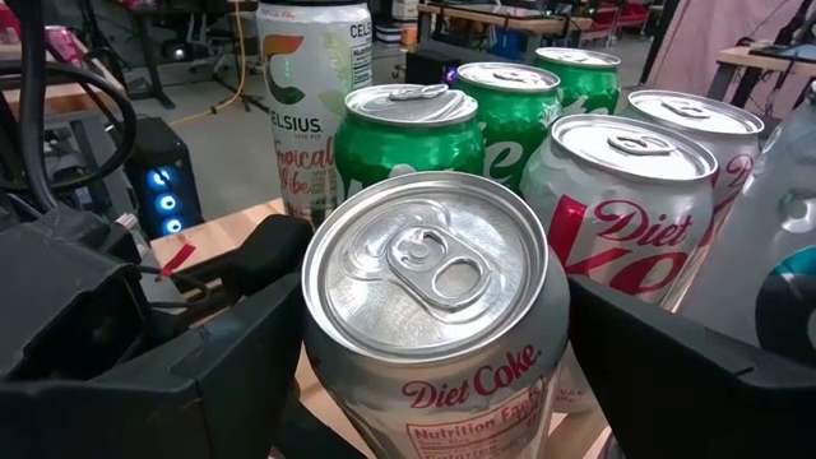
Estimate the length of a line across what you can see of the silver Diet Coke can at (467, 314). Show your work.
True size ≈ 5.8 cm
Edge pixels: (305, 314), (566, 314)
Apparent size = 566 − 305 = 261 px
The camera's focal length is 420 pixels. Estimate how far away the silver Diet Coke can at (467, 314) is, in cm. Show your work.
Depth = focal length × true size ÷ apparent size = 420 × 5.8 ÷ 261 = 9.3 cm
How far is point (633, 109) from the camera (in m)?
0.188
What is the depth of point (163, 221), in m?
1.715
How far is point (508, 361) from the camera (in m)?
0.085
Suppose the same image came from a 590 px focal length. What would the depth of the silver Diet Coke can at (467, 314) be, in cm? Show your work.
Depth = focal length × true size ÷ apparent size = 590 × 5.8 ÷ 261 = 13.1 cm
